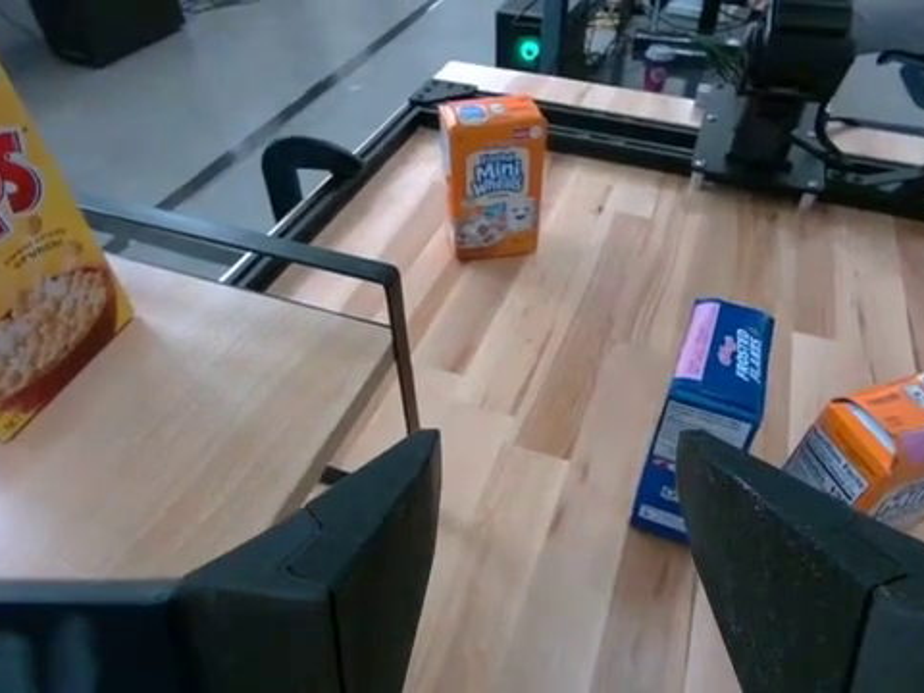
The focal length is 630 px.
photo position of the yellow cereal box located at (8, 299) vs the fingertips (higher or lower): higher
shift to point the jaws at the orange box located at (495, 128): 2.2 centimetres to the left, then 5.4 centimetres up
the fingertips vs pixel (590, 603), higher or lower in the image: higher
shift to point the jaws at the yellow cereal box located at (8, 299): 18.2 centimetres to the left, then 0.0 centimetres up
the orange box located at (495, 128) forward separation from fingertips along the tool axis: 39.2 centimetres
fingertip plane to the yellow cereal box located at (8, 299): 10.7 centimetres
